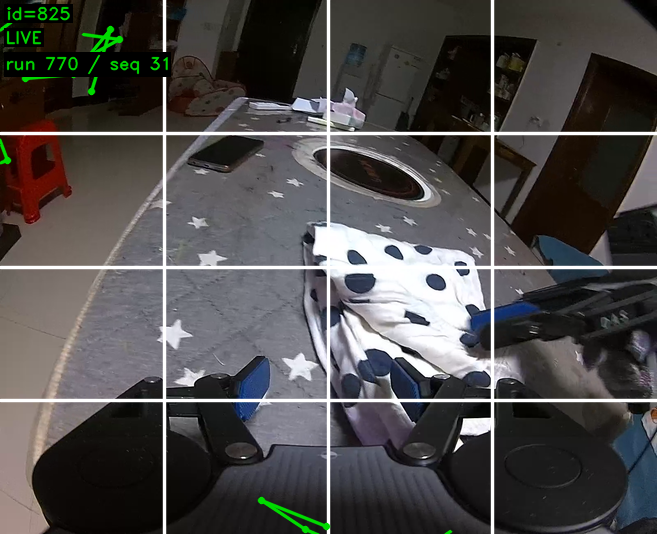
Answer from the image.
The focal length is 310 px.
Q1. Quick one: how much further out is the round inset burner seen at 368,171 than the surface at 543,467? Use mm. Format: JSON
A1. {"estimate_mm": 539}

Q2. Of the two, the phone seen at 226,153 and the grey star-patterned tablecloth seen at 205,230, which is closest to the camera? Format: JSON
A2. {"estimate": "grey star-patterned tablecloth"}

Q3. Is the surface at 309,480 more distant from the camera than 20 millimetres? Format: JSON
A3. {"estimate": true}

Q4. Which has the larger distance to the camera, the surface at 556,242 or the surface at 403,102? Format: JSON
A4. {"estimate": "surface at 403,102"}

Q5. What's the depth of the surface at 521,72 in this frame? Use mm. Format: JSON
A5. {"estimate_mm": 2122}

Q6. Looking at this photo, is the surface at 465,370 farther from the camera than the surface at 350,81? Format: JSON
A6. {"estimate": false}

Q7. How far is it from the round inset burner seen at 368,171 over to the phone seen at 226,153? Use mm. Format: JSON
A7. {"estimate_mm": 283}

